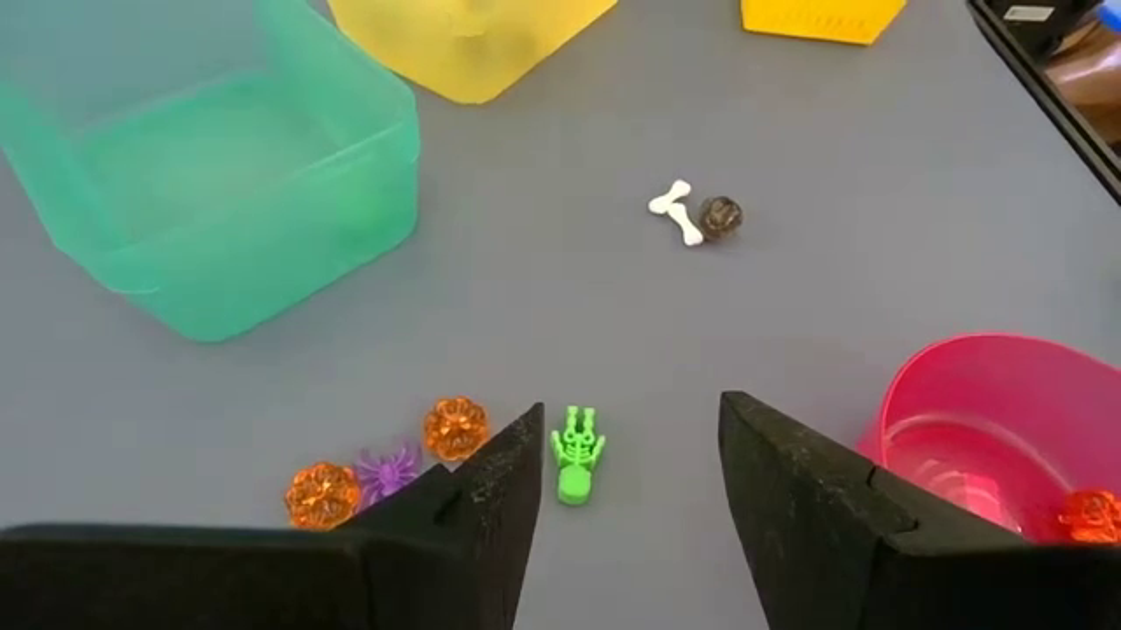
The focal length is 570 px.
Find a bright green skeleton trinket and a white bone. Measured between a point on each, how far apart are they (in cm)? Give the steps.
Bright green skeleton trinket: pixel (578, 447), depth ≈ 20.4 cm
White bone: pixel (662, 207), depth ≈ 28.1 cm
Offset in the image plane ≈ 11.1 cm
Depth offset = 28.1 - 20.4 = 7.7 cm
Distance = √(offset in the image plane² + depth offset²) = √(11.1² + 7.7²) = 13.5 cm
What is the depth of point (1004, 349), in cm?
20.3
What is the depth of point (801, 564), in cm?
7.3
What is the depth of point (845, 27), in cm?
37.5
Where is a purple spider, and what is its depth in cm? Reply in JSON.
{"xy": [387, 473], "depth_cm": 19.8}
